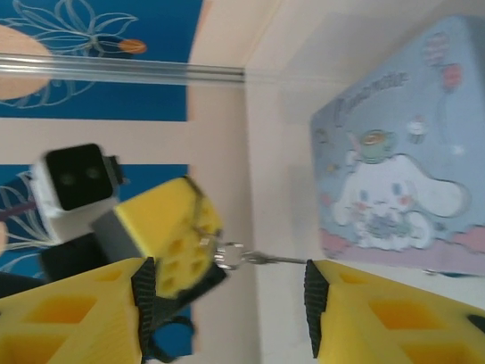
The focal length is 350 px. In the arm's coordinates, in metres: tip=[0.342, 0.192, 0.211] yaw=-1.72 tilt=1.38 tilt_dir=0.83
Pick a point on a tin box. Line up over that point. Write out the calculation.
Tin box: pixel (406, 177)
Where the gripper would land: right of the image
Error right in the image ≈ -0.085 m
Error up in the image ≈ 0.031 m
Image right, in the arm's axes = (cos(yaw), sin(yaw)) = (cos(-1.72), sin(-1.72)) = (-0.149, -0.989)
Image up, in the arm's axes = (-sin(yaw), cos(yaw)) = (0.989, -0.149)
Move = error right × image right + error up × image up = -0.085 × (-0.149, -0.989) + 0.031 × (0.989, -0.149) = (0.043, 0.079) m
Target = tip + move = (0.342, 0.192) + (0.043, 0.079) = (0.385, 0.271) m
Length of the move = √(0.043² + 0.079²) = 0.090 m
Lined up before the move (within 0.02 m)? 0.090 ≥ 0.02, so no
